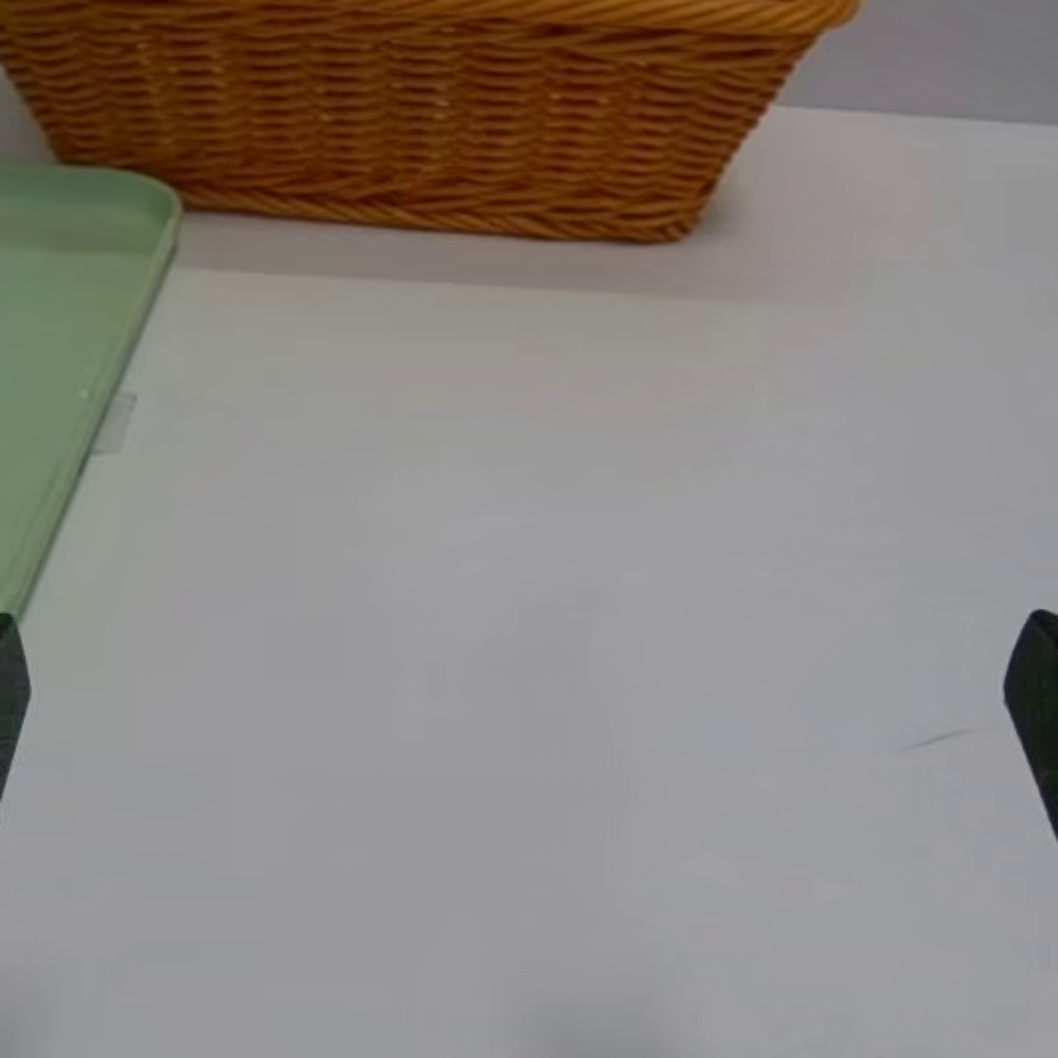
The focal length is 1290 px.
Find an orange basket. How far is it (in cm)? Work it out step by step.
Location: (457, 110)
Endpoints: (34, 115), (759, 115)
Size in pixels = 759 - 34 = 725 px
Actual size ≈ 23.9 cm
Distance from the camera = focal length × actual size / size in pixels = 1290 × 23.9 / 725 = 42.5 cm
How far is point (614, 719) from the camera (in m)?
0.27
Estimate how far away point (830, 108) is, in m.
0.57
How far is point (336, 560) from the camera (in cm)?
31.0
